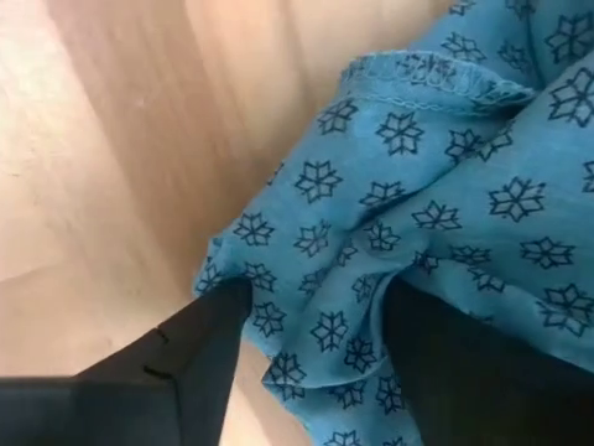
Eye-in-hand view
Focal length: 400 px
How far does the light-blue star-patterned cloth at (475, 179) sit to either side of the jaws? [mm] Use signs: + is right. 31
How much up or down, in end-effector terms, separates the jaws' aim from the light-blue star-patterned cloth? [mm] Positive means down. -35
